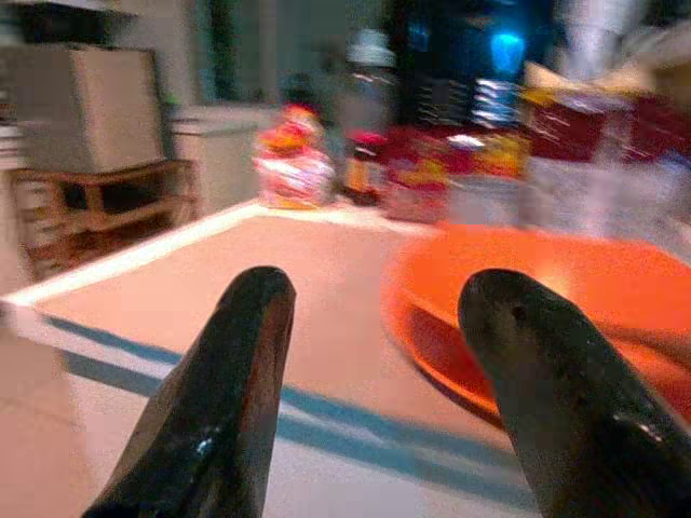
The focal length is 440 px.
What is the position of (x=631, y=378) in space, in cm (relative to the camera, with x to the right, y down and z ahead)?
(4.1, 1.8, 6.2)

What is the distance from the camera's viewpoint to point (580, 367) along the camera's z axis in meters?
0.064

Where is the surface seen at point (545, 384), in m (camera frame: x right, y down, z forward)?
(0.032, 0.021, 0.070)

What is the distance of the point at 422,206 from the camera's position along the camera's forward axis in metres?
0.568

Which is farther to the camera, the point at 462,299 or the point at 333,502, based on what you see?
the point at 333,502

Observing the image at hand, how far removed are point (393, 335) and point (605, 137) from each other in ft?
1.127

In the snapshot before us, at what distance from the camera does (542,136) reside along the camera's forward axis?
49.6 centimetres

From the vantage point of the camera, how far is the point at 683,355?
0.186 m

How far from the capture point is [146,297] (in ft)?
1.171

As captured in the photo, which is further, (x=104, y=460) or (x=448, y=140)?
(x=448, y=140)

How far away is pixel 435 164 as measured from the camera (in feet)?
1.797

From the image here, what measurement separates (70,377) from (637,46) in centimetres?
80.6

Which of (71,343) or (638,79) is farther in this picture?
(638,79)

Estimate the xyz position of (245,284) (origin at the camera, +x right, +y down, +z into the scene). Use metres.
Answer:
(-0.020, 0.006, 0.087)

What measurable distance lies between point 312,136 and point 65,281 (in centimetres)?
36.3

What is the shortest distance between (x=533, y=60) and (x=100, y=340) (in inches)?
27.13

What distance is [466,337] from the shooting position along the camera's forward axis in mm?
101

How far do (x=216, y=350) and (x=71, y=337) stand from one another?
325mm

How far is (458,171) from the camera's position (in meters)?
0.540

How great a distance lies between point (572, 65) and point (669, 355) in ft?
1.973

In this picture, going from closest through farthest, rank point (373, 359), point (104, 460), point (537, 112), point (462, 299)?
point (462, 299)
point (373, 359)
point (104, 460)
point (537, 112)

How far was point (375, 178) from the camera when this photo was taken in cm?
63.5

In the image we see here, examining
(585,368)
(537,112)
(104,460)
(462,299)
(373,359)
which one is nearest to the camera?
(585,368)
